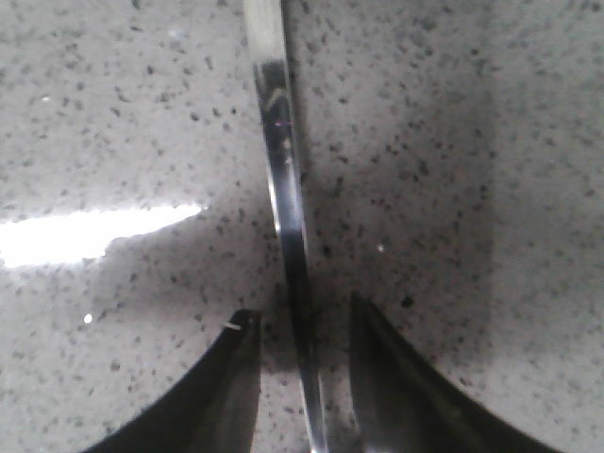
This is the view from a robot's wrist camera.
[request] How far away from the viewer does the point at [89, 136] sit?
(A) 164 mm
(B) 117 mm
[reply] (B)
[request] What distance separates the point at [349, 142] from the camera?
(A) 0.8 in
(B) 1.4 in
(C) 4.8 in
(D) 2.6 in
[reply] (C)
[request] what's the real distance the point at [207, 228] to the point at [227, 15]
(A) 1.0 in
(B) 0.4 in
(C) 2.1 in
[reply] (C)
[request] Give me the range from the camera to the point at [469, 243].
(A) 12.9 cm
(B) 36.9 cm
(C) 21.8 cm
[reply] (A)
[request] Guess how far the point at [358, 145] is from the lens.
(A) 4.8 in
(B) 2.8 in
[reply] (A)
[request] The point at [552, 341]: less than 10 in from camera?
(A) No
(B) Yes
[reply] (B)
